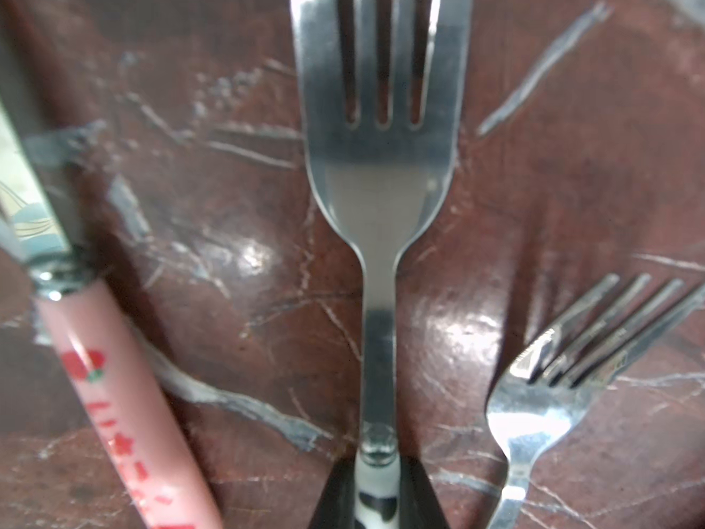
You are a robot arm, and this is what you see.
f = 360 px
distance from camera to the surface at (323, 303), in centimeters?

7.1 centimeters

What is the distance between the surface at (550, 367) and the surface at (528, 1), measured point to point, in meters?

0.063 meters

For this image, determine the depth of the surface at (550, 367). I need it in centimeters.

7.4 centimeters

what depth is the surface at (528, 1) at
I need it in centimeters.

4.8 centimeters

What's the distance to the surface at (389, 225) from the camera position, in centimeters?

6.2 centimeters

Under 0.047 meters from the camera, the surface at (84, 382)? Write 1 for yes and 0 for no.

0

